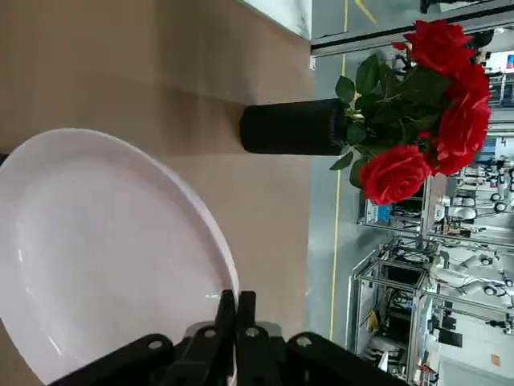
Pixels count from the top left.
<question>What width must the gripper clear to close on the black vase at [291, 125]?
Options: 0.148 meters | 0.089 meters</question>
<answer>0.089 meters</answer>
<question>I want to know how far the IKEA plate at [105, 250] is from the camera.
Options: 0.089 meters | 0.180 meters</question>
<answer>0.180 meters</answer>
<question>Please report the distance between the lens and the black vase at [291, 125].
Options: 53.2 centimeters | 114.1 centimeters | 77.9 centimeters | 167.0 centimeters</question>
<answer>53.2 centimeters</answer>
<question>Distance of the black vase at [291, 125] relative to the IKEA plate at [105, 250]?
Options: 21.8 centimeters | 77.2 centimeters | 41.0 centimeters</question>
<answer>41.0 centimeters</answer>
